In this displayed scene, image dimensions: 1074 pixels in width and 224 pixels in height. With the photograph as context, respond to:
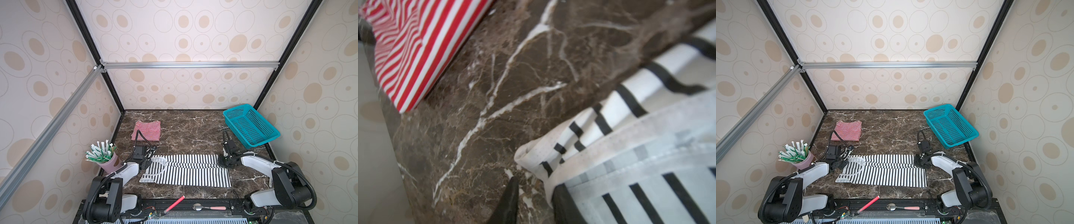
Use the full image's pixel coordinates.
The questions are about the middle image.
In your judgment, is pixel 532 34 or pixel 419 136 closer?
pixel 532 34

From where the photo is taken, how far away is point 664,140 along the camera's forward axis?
2.50 inches

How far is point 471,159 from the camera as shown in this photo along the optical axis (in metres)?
0.139

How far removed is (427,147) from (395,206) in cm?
15.4

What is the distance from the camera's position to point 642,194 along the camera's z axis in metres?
0.071

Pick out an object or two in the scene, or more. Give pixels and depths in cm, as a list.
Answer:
- white-trimmed strap (551, 155): 9.1 cm

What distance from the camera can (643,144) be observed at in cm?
6.6

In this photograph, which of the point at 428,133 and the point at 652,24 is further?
the point at 428,133

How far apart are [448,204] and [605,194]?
0.187 meters

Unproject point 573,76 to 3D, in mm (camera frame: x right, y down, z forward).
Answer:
(27, -24, 90)

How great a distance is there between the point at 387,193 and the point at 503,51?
1.076 ft

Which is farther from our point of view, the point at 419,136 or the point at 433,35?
the point at 419,136

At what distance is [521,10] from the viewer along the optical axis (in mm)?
106

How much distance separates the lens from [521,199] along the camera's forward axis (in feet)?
0.370

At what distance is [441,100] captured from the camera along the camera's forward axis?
16.0 centimetres

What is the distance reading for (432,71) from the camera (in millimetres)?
132

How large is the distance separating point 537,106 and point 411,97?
15.3cm

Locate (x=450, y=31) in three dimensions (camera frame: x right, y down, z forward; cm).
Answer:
(-7.5, -6.8, 11.2)
